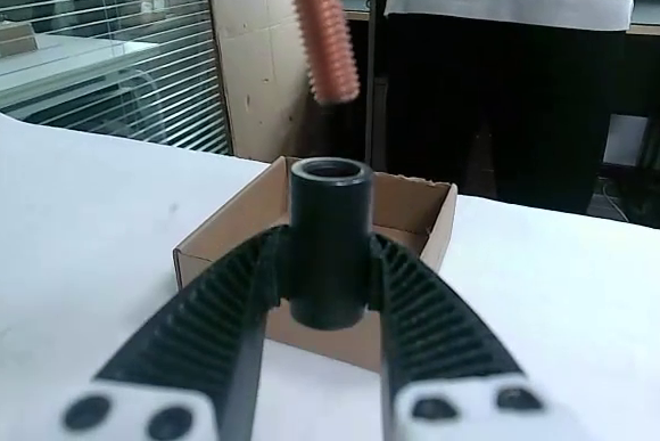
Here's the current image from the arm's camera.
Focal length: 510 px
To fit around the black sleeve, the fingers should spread 2.0 centimeters.
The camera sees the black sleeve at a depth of 12.8 centimeters.
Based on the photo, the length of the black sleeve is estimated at 4.6 centimeters.
